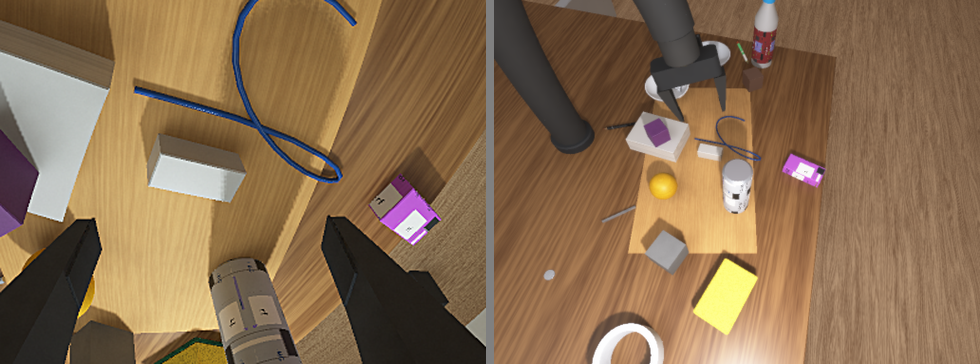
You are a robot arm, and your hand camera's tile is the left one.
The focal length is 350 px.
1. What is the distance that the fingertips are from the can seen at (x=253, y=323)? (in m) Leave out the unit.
0.147
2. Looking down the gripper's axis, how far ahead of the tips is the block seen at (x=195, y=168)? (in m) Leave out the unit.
0.078
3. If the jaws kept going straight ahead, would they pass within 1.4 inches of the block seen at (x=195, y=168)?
Yes.
